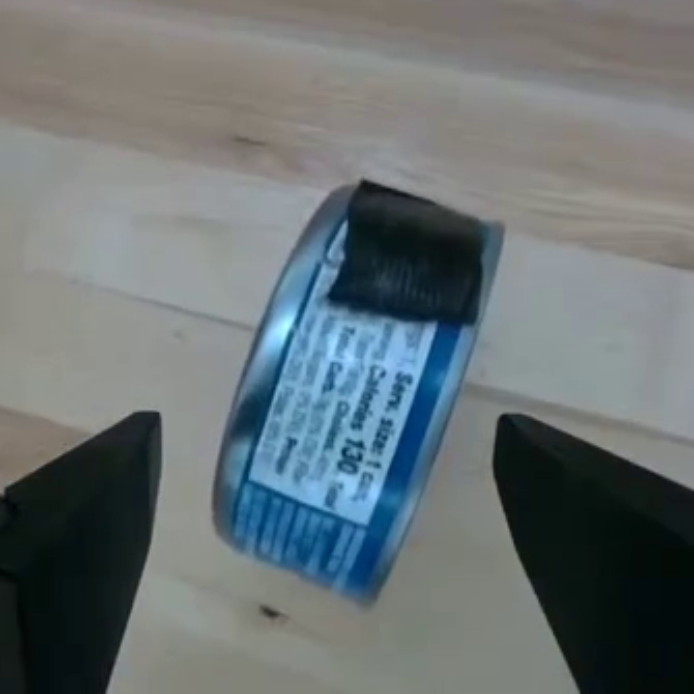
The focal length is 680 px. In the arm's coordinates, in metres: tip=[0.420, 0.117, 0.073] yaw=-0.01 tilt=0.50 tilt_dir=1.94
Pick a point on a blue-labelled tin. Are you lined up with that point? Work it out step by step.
Blue-labelled tin: at (359, 396)
Where the gripper would land: (330, 438)
Gap right in the image ~ 0.005 m
Gap up in the image ~ 0.006 m
Image right, in the arm's axes = (cos(yaw), sin(yaw)) = (cos(-0.01), sin(-0.01)) = (1.000, -0.010)
Image up, in the arm's axes = (-sin(yaw), cos(yaw)) = (0.010, 1.000)
Move = gap right * image right + gap up * image up = 0.005 * (1.000, -0.010) + 0.006 * (0.010, 1.000) = (0.005, 0.006) m
New position = tip + move = (0.420, 0.117) + (0.005, 0.006) = (0.425, 0.123) m
Length of the move = sqrt(0.005**2 + 0.006**2) = 0.008 m
Lined up (within 0.02 m)? 0.008 < 0.02, so yes
